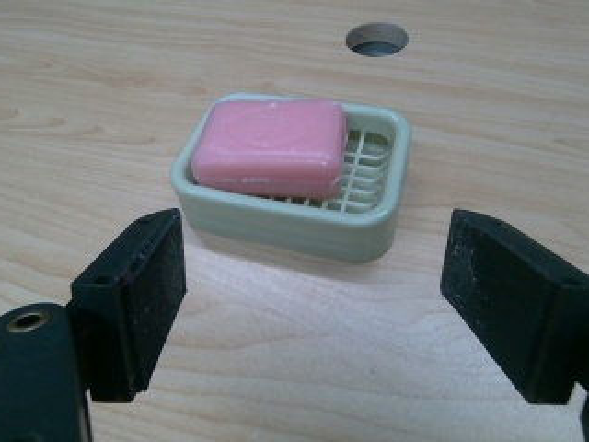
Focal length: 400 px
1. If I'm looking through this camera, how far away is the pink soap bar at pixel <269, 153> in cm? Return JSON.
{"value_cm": 20.0}
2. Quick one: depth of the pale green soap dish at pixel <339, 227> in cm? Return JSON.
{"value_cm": 18.9}
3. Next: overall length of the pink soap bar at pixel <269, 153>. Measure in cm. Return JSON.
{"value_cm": 7.5}
